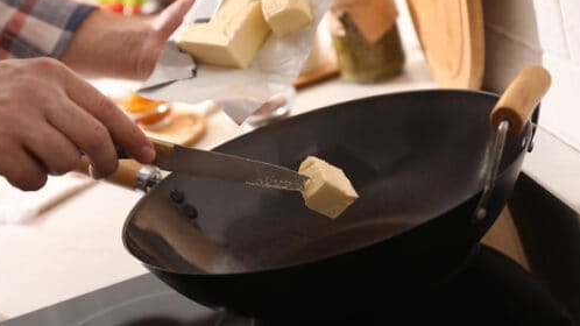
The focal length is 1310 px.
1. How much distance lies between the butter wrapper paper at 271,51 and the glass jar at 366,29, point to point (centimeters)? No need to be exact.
22 centimeters
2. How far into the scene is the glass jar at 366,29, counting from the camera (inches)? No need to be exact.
53 inches
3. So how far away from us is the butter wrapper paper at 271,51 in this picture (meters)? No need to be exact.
1.14 meters
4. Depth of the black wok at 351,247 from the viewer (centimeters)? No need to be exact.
106 centimeters
